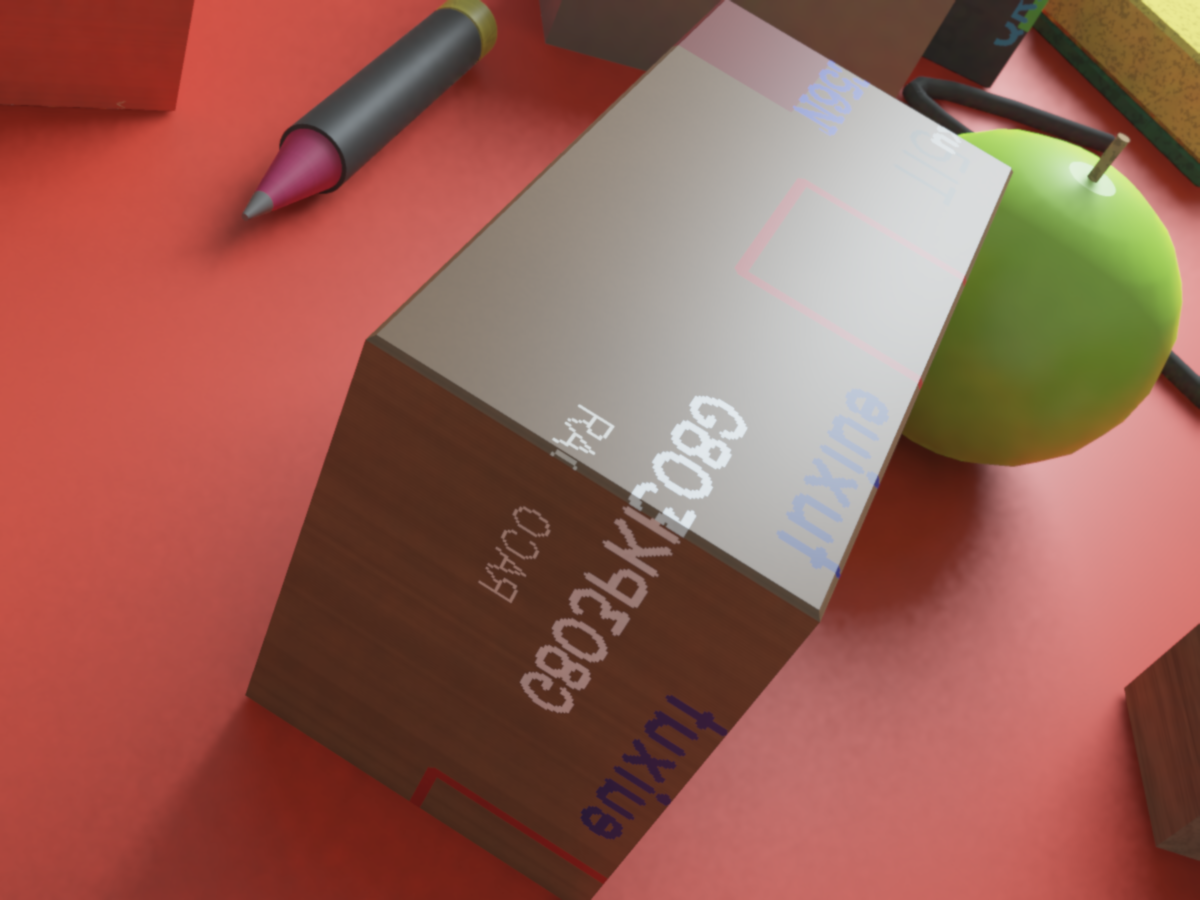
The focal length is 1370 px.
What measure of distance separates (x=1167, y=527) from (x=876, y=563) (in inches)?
3.50

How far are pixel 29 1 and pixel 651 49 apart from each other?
0.166 metres

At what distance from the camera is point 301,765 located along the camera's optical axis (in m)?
0.202

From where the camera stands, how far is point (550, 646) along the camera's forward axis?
0.170 m

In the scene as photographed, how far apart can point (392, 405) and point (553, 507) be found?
0.072 feet

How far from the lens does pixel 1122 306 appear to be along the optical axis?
0.862 feet

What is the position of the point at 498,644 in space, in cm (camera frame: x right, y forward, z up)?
(-1.3, 17.4, -2.5)

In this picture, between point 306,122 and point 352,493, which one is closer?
point 352,493

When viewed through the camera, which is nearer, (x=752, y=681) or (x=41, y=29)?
(x=752, y=681)

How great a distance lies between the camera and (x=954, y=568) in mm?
283

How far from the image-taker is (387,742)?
197 millimetres

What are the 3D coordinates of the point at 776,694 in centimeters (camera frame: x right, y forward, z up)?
(3.1, 24.4, -4.3)

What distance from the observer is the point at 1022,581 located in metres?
0.289

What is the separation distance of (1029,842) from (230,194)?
197mm

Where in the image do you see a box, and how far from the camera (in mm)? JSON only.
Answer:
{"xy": [625, 449], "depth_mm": 156}

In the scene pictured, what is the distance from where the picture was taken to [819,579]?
153 mm

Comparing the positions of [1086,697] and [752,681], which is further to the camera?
[1086,697]

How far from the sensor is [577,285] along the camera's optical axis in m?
0.172
